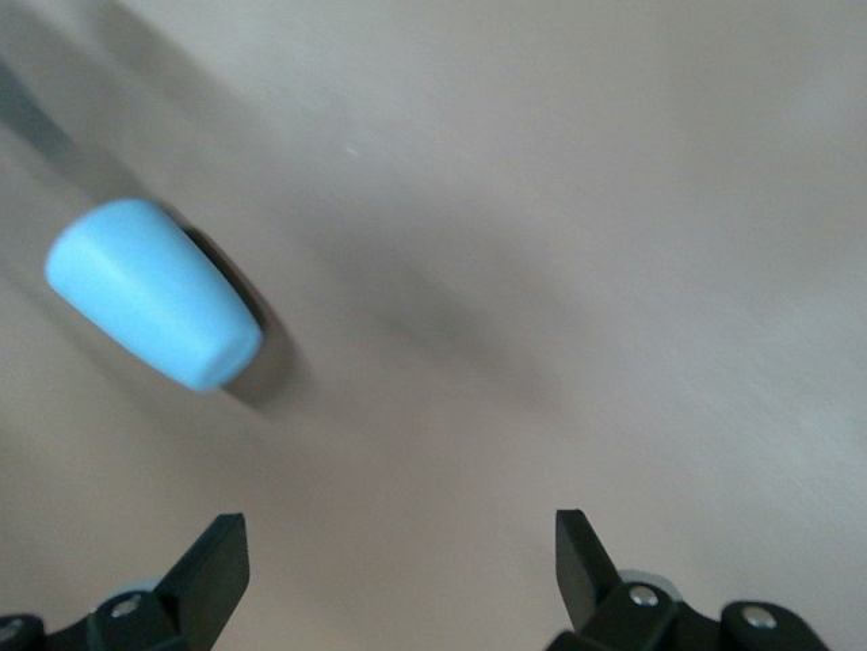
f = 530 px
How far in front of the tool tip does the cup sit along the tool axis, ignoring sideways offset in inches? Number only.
5.1
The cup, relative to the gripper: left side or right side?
left
